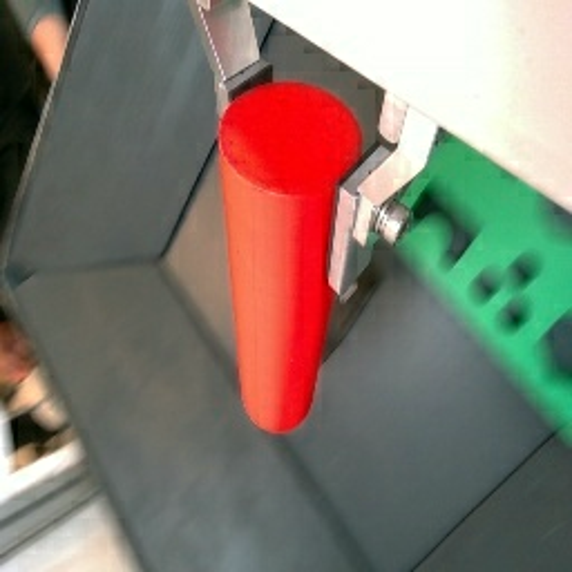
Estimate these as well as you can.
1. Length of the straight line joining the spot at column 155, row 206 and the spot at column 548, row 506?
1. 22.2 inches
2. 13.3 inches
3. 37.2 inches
1. 22.2 inches
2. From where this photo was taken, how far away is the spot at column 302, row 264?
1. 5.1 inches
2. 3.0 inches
1. 5.1 inches
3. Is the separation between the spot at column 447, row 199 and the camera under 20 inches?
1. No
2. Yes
2. Yes
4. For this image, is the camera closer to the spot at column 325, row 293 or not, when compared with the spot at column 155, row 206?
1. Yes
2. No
1. Yes
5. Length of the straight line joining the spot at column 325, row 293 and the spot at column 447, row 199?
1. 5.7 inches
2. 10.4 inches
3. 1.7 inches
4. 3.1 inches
2. 10.4 inches
